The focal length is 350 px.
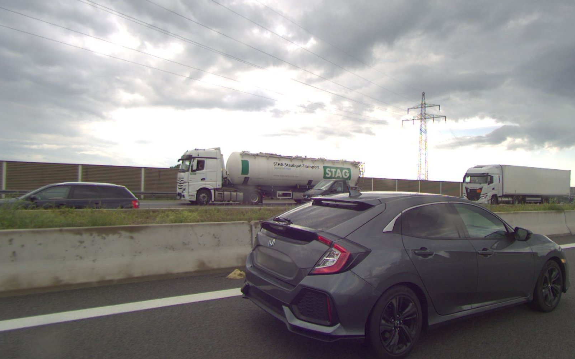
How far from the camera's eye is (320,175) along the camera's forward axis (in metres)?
29.4

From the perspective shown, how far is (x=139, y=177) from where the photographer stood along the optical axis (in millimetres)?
32387

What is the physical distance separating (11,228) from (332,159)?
88.5ft

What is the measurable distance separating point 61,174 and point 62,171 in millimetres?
217

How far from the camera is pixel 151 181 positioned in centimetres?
3295

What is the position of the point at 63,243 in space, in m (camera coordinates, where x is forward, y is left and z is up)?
(4.97, 3.16, -0.87)

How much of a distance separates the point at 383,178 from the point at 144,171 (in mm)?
32277

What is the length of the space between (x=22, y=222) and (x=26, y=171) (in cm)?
2786

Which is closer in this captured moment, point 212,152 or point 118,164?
point 212,152

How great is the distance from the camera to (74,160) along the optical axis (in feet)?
96.9

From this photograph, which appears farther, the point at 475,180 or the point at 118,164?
the point at 475,180

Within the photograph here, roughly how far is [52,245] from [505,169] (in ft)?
129

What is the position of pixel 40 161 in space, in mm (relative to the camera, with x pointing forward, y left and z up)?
(28265, 19783, 1386)

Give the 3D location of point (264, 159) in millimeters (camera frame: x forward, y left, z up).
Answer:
(26870, 1723, 1468)

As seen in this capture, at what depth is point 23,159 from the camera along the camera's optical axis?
27.7 m

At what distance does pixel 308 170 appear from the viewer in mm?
28729

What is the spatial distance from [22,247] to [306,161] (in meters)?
24.7

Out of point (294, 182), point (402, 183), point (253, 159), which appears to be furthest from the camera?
point (402, 183)

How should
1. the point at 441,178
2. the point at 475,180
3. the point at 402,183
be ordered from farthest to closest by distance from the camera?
the point at 441,178 > the point at 402,183 > the point at 475,180

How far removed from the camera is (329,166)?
29.8 metres

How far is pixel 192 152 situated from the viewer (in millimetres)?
25967

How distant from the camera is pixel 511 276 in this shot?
5982 mm

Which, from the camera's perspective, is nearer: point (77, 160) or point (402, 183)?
point (77, 160)
